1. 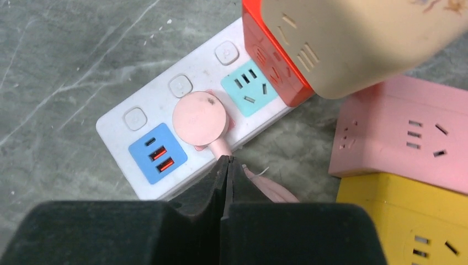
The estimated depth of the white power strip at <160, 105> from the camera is 18 centimeters.
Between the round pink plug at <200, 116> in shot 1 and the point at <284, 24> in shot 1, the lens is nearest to the point at <284, 24> in shot 1.
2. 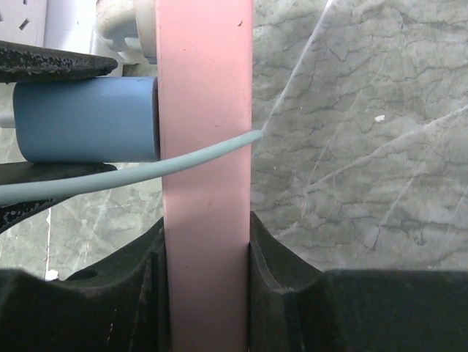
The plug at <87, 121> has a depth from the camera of 9 centimeters.
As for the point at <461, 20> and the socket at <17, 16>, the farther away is the socket at <17, 16>.
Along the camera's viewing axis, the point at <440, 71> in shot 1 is 19 centimeters out.
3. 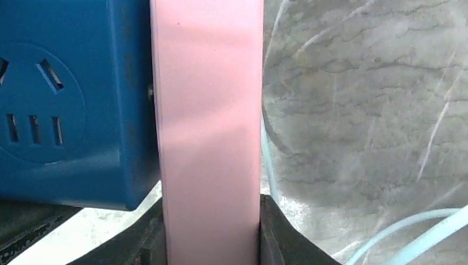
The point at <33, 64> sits 10 centimeters from the camera.
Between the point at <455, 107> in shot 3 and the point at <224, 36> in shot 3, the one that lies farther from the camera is the point at <455, 107> in shot 3.
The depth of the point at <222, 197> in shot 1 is 9 centimeters.
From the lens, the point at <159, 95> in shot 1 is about 18 centimeters away.
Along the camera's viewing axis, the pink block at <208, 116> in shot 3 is 10 centimeters out.
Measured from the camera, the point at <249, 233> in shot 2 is 11 centimeters away.
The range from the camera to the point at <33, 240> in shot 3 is 11 centimeters.
